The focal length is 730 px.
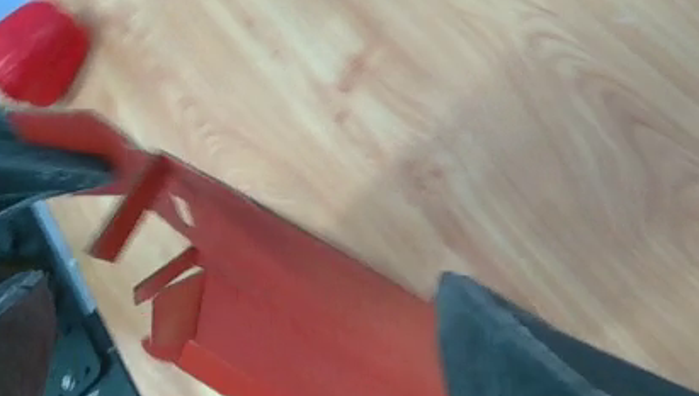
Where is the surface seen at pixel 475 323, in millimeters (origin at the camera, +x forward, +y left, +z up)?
(126, -20, -21)

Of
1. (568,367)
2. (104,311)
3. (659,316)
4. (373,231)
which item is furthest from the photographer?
(104,311)

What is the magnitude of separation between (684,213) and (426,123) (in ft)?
0.490

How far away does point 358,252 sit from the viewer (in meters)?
0.473

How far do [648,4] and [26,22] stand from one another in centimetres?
46.5

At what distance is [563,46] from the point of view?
42.7cm

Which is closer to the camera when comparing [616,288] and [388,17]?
[616,288]

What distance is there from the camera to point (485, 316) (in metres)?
0.121

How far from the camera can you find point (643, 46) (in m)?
0.408

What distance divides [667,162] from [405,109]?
0.492 feet

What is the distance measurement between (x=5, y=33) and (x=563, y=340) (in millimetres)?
593

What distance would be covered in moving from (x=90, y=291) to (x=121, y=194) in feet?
1.321

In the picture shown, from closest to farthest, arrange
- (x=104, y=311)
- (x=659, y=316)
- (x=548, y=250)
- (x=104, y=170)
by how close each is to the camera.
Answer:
(x=104, y=170) → (x=659, y=316) → (x=548, y=250) → (x=104, y=311)

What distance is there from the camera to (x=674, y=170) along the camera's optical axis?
0.394m

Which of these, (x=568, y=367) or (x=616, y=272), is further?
(x=616, y=272)

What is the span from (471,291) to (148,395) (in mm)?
463

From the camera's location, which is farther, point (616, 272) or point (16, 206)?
point (616, 272)

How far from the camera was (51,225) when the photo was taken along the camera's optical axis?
61.7 cm

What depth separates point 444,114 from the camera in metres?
0.456

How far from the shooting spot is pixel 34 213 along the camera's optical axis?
24.33 inches

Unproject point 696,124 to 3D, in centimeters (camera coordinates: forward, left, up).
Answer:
(39.1, -17.0, 3.6)

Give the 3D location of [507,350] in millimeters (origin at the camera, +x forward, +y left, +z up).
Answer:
(110, -22, -22)

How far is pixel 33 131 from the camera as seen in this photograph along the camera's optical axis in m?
0.203
